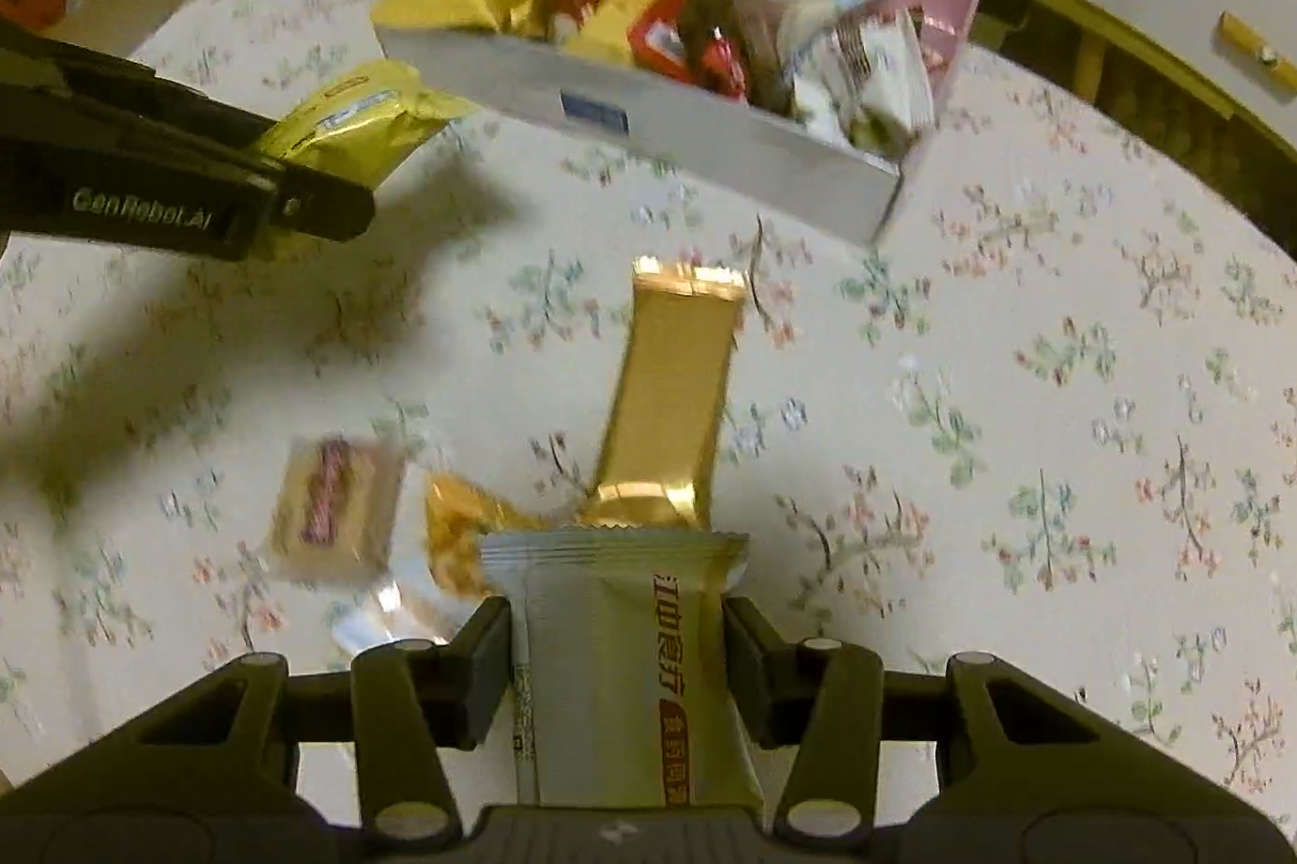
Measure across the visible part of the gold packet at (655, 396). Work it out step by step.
Physical size: about 3.5 cm
Edge pixels: (616, 390), (723, 407)
Size in pixels = sqrt((723 - 616)^2 + (407 - 390)^2) = 108 px
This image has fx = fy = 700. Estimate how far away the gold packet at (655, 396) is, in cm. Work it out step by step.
Distance from the camera = focal length * physical size / size in pixels = 700 * 3.5 / 108 = 22.7 cm
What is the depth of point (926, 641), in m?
0.201
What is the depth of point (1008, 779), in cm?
5.7
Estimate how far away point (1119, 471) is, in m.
0.217
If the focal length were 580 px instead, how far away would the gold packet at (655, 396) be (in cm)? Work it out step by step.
Distance from the camera = focal length * physical size / size in pixels = 580 * 3.5 / 108 = 18.8 cm
